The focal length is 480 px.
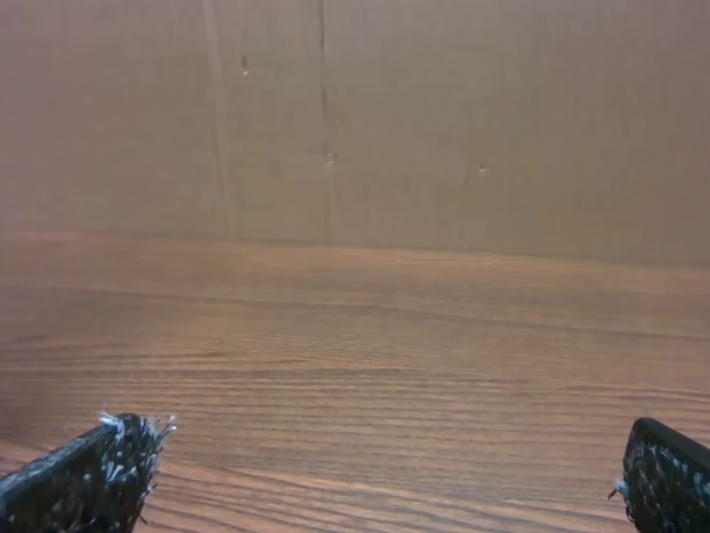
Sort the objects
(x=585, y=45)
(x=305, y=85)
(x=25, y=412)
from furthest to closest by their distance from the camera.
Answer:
(x=305, y=85) > (x=585, y=45) > (x=25, y=412)

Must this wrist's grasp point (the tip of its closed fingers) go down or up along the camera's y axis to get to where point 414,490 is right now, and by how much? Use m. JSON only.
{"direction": "down", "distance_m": 0.106}

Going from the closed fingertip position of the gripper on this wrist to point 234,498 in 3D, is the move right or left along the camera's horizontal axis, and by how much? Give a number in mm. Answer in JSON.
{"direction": "left", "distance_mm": 82}

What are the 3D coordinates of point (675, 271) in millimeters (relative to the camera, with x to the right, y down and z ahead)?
(389, 6, 550)

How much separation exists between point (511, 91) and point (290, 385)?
1.314ft

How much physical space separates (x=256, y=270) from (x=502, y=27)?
39.5 centimetres

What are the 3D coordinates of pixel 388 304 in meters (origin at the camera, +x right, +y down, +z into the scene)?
(0.036, 0.040, 0.508)

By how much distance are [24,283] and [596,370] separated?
0.621 m

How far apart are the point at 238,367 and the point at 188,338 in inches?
2.94

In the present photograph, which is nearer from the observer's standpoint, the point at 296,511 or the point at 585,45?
the point at 296,511

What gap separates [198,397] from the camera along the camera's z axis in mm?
390

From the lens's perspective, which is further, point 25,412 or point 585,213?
point 585,213

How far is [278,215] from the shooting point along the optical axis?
66.1 centimetres

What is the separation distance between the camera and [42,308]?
52.8 centimetres

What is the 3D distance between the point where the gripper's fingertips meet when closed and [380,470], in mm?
242

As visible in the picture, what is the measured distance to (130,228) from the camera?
0.720 meters

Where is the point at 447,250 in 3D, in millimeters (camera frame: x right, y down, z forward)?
(123, -20, 626)

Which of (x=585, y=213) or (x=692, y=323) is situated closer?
(x=692, y=323)

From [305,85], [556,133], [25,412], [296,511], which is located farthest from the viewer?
[305,85]

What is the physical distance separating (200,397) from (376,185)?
0.340 metres

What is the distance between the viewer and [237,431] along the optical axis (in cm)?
35.5

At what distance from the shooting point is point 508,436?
335 millimetres

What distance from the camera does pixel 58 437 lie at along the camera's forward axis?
1.177 ft

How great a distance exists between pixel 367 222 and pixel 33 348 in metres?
0.382

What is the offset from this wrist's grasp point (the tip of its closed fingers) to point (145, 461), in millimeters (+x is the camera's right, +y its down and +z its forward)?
(-47, 3, 0)

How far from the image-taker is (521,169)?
566mm

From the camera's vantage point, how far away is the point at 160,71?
61.5 centimetres
